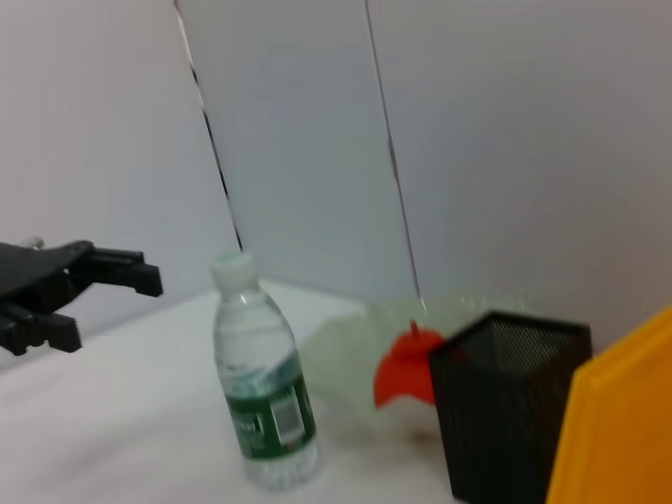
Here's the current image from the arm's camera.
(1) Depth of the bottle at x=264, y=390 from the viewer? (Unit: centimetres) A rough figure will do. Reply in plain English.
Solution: I'd say 45 centimetres.
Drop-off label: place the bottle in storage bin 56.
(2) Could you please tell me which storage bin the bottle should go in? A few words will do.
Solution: Storage bin 56
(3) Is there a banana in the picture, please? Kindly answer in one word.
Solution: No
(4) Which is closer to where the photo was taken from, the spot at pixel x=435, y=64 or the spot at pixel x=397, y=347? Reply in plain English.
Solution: The spot at pixel x=397, y=347 is closer.
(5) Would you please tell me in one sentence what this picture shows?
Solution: A clear plastic bottle with a green label stands on a white surface near a black mesh container, a red object, a pale dish and something yellow-orange at the edge, with a dark gripper at the left.
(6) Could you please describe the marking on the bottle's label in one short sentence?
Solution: The green label has a pale rectangular patch with a barcode on it.
